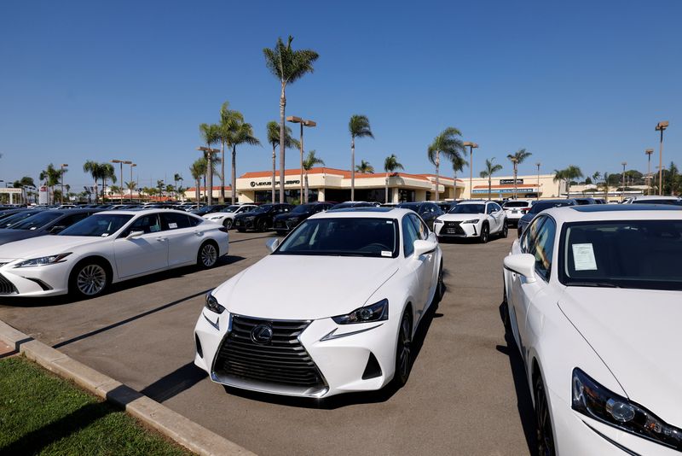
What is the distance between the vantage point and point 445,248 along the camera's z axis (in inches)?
543

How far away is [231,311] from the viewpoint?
3.37 meters

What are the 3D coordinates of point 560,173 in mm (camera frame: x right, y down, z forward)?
(40072, -9882, 74125)

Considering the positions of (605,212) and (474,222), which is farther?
(474,222)

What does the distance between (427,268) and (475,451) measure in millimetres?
2575

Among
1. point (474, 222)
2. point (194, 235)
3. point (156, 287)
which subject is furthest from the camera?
point (474, 222)

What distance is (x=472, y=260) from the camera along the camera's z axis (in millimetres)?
11172

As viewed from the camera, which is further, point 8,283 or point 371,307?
point 8,283

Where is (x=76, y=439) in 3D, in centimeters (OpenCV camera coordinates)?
(-190, 151, 291)

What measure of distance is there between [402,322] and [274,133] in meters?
40.3

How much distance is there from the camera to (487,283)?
8.13 metres

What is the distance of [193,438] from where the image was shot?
2873mm

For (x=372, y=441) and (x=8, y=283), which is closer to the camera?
(x=372, y=441)

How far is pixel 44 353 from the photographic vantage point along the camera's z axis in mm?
4379

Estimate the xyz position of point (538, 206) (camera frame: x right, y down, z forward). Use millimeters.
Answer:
(8224, -906, 16922)

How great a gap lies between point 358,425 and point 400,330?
2.81 ft

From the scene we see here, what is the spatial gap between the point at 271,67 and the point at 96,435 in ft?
105

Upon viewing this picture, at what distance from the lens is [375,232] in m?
5.07

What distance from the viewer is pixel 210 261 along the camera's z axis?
33.1 ft

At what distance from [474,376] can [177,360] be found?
3121mm

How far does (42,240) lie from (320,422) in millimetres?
6949

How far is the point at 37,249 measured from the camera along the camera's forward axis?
686 centimetres

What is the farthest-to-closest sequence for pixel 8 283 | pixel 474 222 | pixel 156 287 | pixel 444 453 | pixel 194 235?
1. pixel 474 222
2. pixel 194 235
3. pixel 156 287
4. pixel 8 283
5. pixel 444 453
